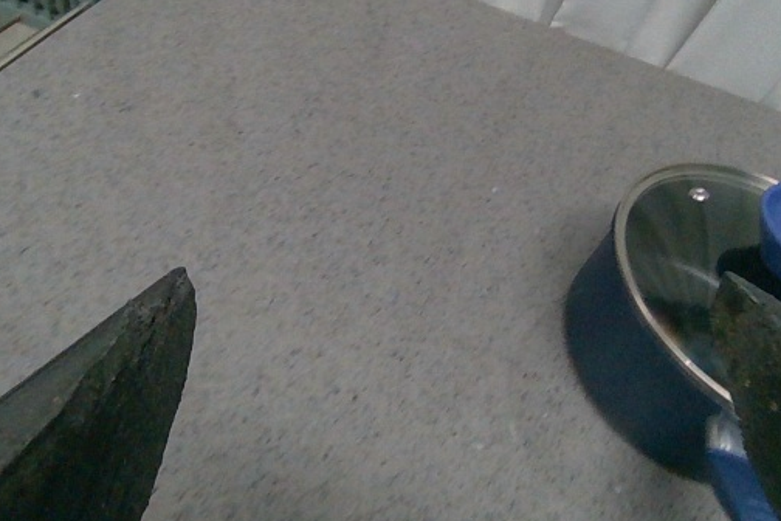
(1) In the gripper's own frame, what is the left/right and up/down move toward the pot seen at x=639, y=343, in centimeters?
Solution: 11.2 cm to the right, 15.4 cm down
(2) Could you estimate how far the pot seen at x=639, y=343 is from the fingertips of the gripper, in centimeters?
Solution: 23.9 cm
